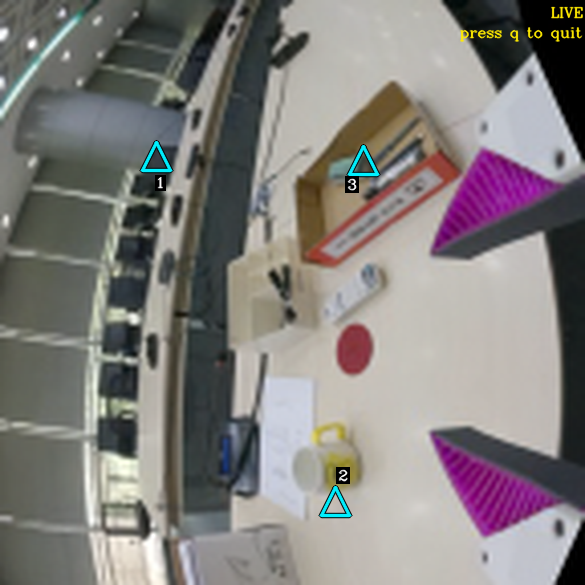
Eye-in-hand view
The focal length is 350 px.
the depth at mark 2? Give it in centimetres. 55.8 cm
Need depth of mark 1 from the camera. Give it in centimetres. 349.5 cm
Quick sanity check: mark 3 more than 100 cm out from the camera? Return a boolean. False
